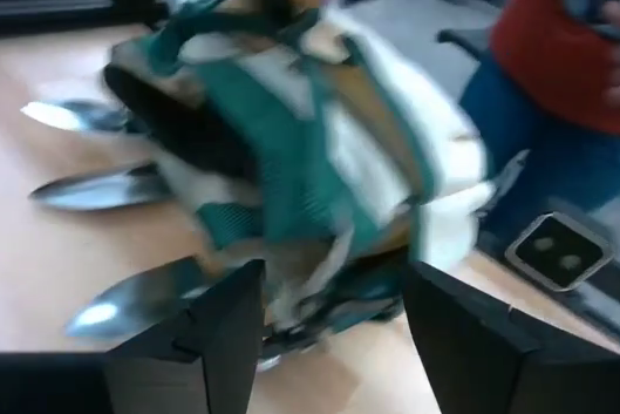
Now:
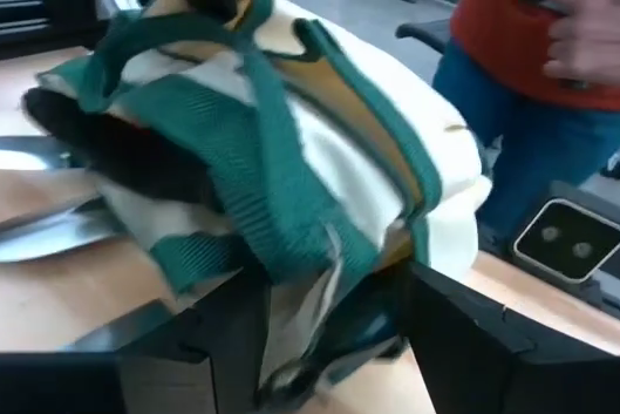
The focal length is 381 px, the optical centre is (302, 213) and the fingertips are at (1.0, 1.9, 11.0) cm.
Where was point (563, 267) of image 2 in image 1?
[552, 276]
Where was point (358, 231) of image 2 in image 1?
[367, 209]
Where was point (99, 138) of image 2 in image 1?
[160, 110]
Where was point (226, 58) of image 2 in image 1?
[279, 52]
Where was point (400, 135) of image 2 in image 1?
[414, 137]
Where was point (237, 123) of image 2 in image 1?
[283, 109]
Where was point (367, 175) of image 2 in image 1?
[381, 166]
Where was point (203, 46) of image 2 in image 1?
[258, 39]
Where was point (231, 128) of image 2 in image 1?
[278, 112]
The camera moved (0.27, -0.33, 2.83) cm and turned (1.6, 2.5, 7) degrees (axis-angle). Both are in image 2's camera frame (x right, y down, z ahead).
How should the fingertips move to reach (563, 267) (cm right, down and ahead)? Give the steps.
In image 1: (552, 276)
Lens distortion: small
Corrected for the turn = (552, 276) rotated by (-1.6, -2.5, -7) degrees = (536, 256)
Shift in x = 536 − 563 = -27 px
Pixels from centre = 536 − 302 = 234 px
Depth = (focal length × move right − pixels from centre × move ahead) ÷ shift = (381 × 0.27 − 234 × 2.83) ÷ (-27) = (102.87 − 662.22) ÷ (-27) = -559.35 ÷ (-27) = 20.7 cm
Right of the camera = (x − centre x) × depth ÷ focal length = (563 − 302) × 20.7 ÷ 381 = 14.2 cm
Down from the camera = (y − centre y) × depth ÷ focal length = (267 − 213) × 20.7 ÷ 381 = 2.9 cm
Offset = (right, down, depth) − fingertips = (14.2, 2.9, 20.7) − (1.0, 1.9, 11.0) = (13.2, 1.0, 9.7) cm
Between the fingers? no
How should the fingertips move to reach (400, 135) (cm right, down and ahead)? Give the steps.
In image 1: (414, 137)
Lens distortion: small, but there's too little parallax to triangulate reliably
Depth by eye ≈ 9.8 cm
Right of the camera = (x − centre x) × depth ÷ focal length = (400 − 302) × 9.8 ÷ 381 = 2.5 cm
Down from the camera = (y − centre y) × depth ÷ focal length = (135 − 213) × 9.8 ÷ 381 = -2.0 cm
Offset = (right, down, depth) − fingertips = (2.5, -2.0, 9.8) − (1.0, 1.9, 11.0) = (1.5, -3.9, -1.2) cm
Between the fingers? no
